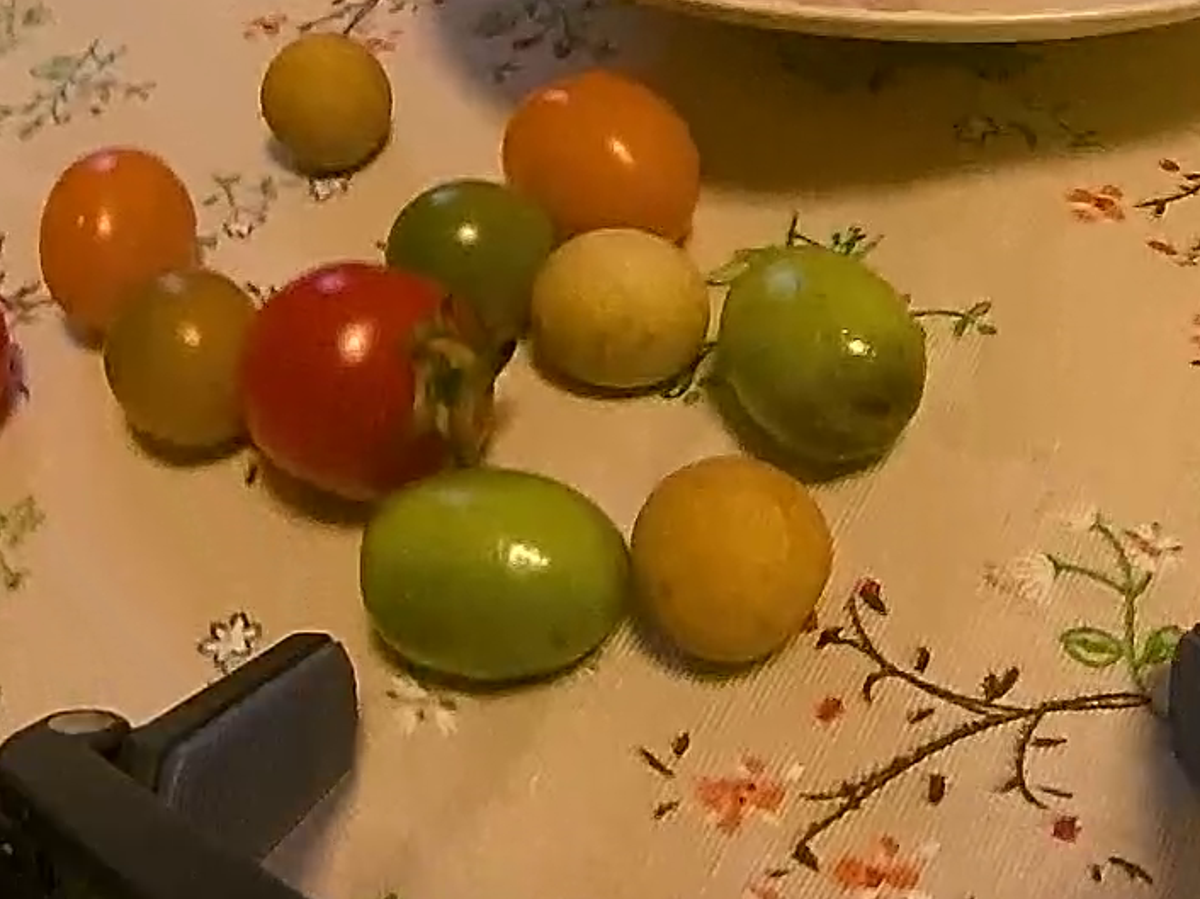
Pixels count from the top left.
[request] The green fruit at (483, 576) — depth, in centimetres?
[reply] 15.0 centimetres
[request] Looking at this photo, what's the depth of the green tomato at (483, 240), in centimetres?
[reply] 19.5 centimetres
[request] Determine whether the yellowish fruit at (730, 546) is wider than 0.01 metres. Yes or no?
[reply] yes
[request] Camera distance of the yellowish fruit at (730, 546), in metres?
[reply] 0.151 metres
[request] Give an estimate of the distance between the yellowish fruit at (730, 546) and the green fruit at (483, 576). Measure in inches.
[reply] 1.2 inches
